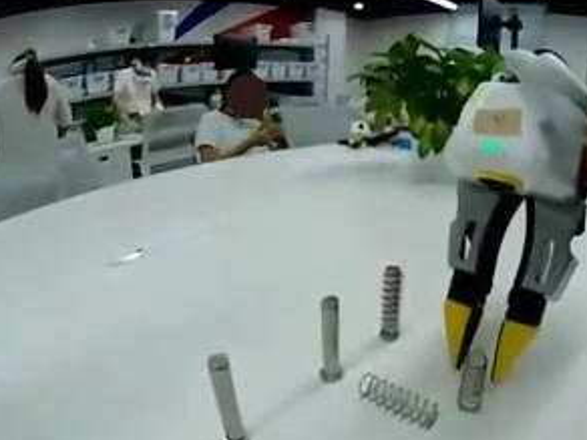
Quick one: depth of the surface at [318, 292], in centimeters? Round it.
40 centimeters

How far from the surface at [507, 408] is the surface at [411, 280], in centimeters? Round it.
20 centimeters

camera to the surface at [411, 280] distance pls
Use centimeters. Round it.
41 centimeters

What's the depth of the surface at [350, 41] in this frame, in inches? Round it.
266 inches

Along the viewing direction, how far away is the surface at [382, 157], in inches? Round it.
49 inches

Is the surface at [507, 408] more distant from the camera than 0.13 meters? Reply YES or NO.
YES

